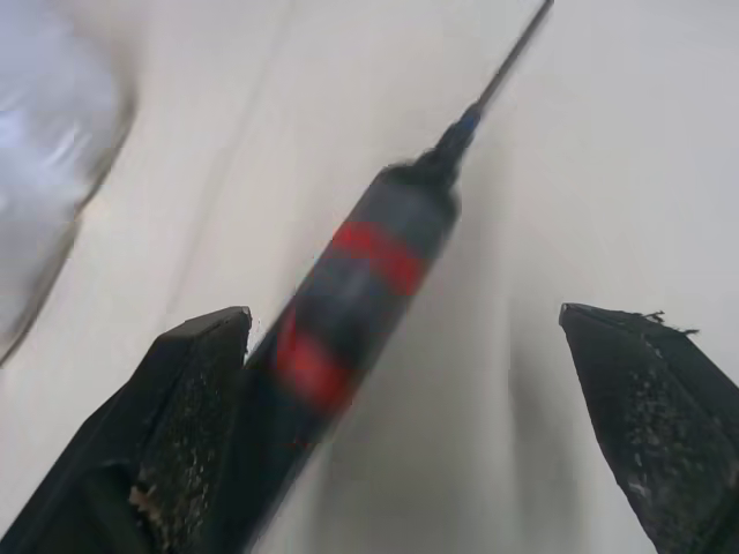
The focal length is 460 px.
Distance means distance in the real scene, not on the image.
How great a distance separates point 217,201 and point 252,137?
0.121ft

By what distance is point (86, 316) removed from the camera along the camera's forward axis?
8.30 inches

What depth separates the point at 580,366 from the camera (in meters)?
0.094

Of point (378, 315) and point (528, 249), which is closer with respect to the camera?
point (378, 315)

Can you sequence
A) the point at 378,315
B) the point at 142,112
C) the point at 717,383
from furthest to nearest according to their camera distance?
the point at 142,112, the point at 378,315, the point at 717,383

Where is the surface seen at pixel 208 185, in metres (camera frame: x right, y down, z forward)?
(-0.077, -0.045, 0.221)

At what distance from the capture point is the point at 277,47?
0.806ft

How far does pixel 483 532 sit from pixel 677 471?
8.2cm

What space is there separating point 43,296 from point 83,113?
9.0 cm

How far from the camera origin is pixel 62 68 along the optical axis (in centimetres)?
20.7

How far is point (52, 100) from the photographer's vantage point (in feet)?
0.674

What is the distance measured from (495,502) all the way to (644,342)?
84 millimetres

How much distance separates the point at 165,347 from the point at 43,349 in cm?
18.4

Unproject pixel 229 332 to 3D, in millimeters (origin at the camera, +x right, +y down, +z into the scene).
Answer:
(-27, 11, 89)

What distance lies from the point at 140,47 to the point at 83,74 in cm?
7.7

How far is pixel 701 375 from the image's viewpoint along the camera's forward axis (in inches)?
2.55

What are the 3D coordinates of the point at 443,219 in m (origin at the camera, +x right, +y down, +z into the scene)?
(0.023, -0.018, 0.141)

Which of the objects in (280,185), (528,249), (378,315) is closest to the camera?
(378,315)

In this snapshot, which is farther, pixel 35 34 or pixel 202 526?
pixel 35 34

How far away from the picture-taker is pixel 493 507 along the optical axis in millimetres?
134

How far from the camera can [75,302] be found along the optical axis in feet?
0.707

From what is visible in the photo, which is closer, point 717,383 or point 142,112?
point 717,383

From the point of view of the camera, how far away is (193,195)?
8.71 inches
